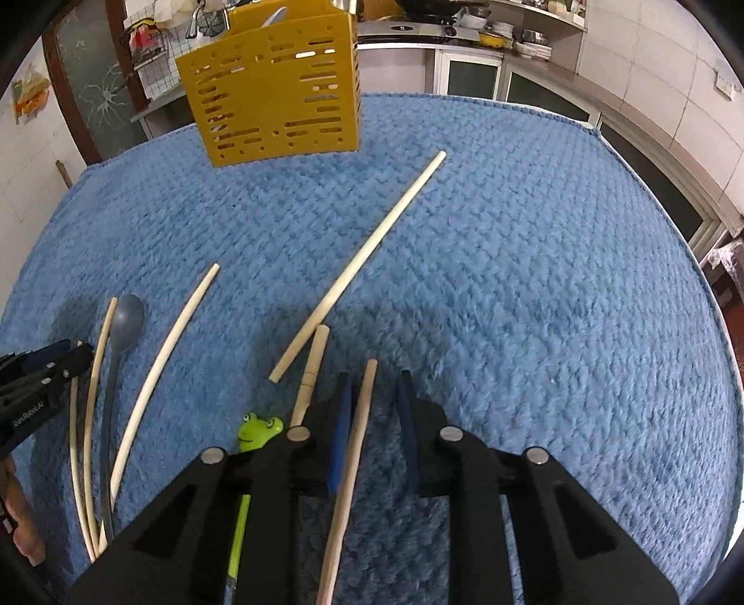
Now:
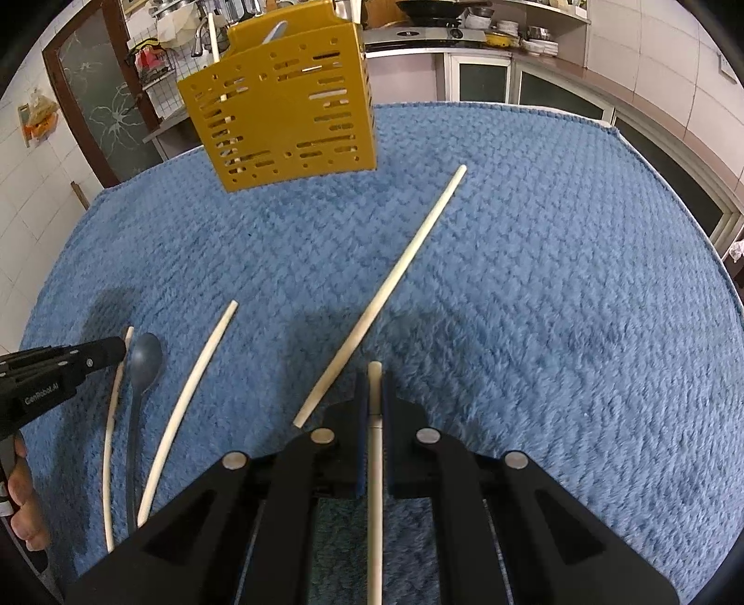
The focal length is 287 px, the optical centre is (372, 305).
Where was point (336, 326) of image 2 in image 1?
[312, 287]
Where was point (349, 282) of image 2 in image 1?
[326, 248]
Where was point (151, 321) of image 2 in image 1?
[134, 285]
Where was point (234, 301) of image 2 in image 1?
[216, 264]
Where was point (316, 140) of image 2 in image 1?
[304, 120]
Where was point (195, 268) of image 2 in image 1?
[179, 235]
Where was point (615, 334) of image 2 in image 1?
[582, 309]
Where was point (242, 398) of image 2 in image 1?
[218, 354]
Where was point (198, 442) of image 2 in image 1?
[173, 399]
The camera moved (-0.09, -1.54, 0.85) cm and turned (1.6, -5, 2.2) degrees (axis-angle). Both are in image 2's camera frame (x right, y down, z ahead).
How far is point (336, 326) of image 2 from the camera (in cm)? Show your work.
Same point in image 1: (312, 287)
Lens distortion: small
Corrected for the turn = (312, 287) rotated by (-1.6, 5, -2.2) degrees = (337, 297)
Parallax in y = 297 - 326 = -29 px
Pixels from centre = 297 - 305 = -8 px
Depth = (focal length · move down - pixels from centre · move ahead) / parallax = (287 · (-1.54) - (-8) · 0.85) / (-29) = (-441.98 - (-6.8)) / (-29) = -435.18 / (-29) = 15.0 cm
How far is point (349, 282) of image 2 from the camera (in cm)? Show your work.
Same point in image 1: (326, 248)
Lens distortion: small
Corrected for the turn = (326, 248) rotated by (-1.6, 5, -2.2) degrees = (350, 258)
Parallax in y = 258 - 282 = -24 px
Pixels from centre = 258 - 305 = -47 px
Depth = (focal length · move down - pixels from centre · move ahead) / parallax = (287 · (-1.54) - (-47) · 0.85) / (-24) = (-441.98 - (-39.95)) / (-24) = -402.03 / (-24) = 16.8 cm
